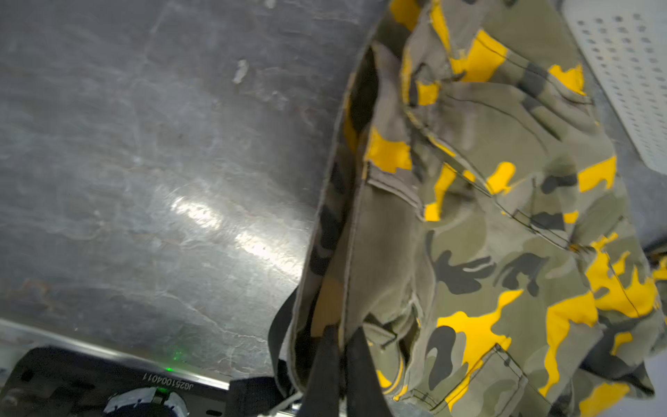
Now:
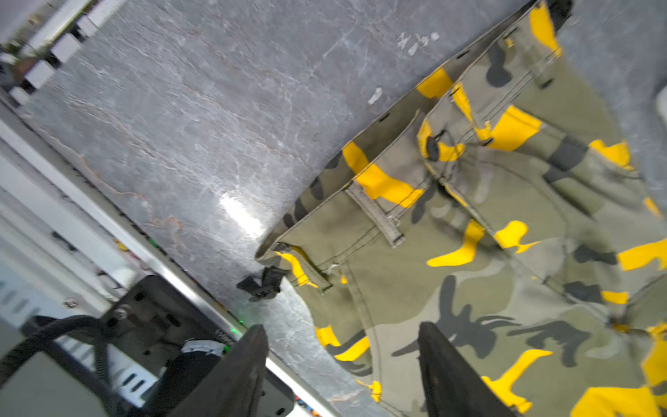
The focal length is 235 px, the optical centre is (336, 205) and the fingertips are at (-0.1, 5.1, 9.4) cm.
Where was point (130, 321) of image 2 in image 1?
[30, 402]
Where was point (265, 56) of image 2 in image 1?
[68, 50]
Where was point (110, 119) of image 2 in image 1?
out of view
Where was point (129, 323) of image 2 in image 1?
[28, 405]
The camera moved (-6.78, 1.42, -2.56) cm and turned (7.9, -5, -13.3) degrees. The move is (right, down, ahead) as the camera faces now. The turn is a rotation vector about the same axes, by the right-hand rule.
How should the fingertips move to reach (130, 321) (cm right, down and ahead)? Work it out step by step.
In image 1: (30, 402)
Lens distortion: small
Corrected for the turn = (30, 402) rotated by (-7.9, 5, 13.3) degrees = (14, 359)
Disparity in x = 14 - 130 = -116 px
Pixels from centre = 14 - 336 = -322 px
Depth = (focal length × move right - pixels from centre × move ahead) / disparity = (235 × (-6.78) - (-322) × (-2.56)) / (-116) = (-1593.3 - 824.32) / (-116) = -2417.62 / (-116) = 20.8 cm
Right of the camera ≈ -18.3 cm
Down from the camera ≈ 9.6 cm
From the fingertips = (right, down, depth) - fingertips = (-18.3, 9.6, 20.8) - (-0.1, 5.1, 9.4) = (-18.2, 4.5, 11.4) cm
Between the fingers? no
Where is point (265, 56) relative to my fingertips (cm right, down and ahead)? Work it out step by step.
In image 1: (68, 50)
Lens distortion: small
Corrected for the turn = (68, 50) rotated by (-7.9, 5, 13.3) degrees = (162, 58)
Disparity in x = 162 - 265 = -103 px
Pixels from centre = 162 - 336 = -174 px
Depth = (focal length × move right - pixels from centre × move ahead) / disparity = (235 × (-6.78) - (-174) × (-2.56)) / (-103) = (-1593.3 - 445.44) / (-103) = -2038.74 / (-103) = 19.8 cm
Right of the camera ≈ -6.0 cm
Down from the camera ≈ -11.7 cm
From the fingertips = (right, down, depth) - fingertips = (-6.0, -11.7, 19.8) - (-0.1, 5.1, 9.4) = (-5.9, -16.8, 10.4) cm
Between the fingers? no
